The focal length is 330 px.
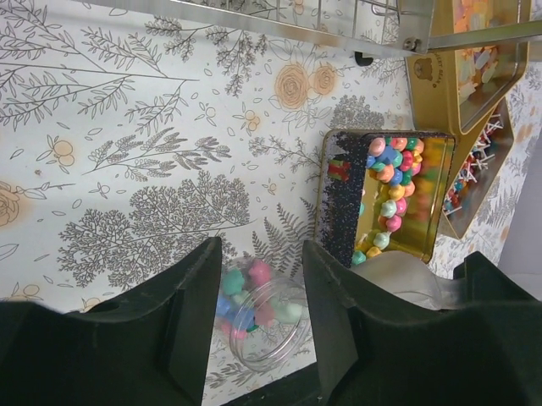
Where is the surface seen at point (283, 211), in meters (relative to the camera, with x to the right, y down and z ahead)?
(0.019, 0.006, 0.334)

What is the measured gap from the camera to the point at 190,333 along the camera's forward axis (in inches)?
3.58

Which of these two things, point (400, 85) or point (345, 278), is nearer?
point (345, 278)

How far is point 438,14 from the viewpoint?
0.326 metres

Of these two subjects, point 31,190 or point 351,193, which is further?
point 351,193

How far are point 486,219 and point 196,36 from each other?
68.2 centimetres

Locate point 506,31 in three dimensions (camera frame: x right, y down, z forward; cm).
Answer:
(17.4, -12.6, 23.7)

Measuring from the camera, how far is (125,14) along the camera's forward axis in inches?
8.20

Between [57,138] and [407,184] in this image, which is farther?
[407,184]

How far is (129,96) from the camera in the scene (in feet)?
0.731

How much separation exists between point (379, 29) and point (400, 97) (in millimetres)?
88

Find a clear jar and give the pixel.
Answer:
(258, 309)

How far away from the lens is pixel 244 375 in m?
0.366

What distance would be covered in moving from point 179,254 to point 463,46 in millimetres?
287

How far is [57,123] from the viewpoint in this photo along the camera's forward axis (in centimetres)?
20.3

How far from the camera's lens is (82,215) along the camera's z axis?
22.6cm

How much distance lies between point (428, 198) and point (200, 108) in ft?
1.063

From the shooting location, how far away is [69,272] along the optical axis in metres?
0.231
